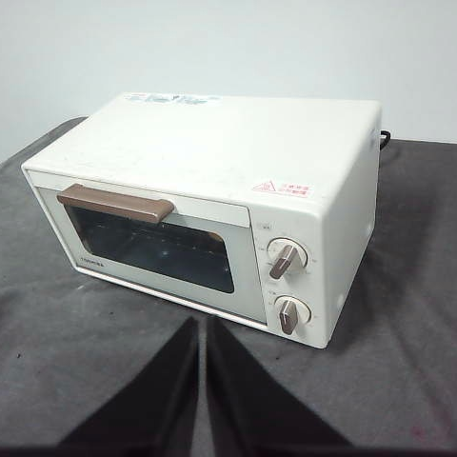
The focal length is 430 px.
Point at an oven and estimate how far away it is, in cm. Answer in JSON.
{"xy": [211, 209], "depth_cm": 39.5}
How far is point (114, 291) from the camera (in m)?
0.604
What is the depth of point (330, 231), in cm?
36.7
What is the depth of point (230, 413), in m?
0.081
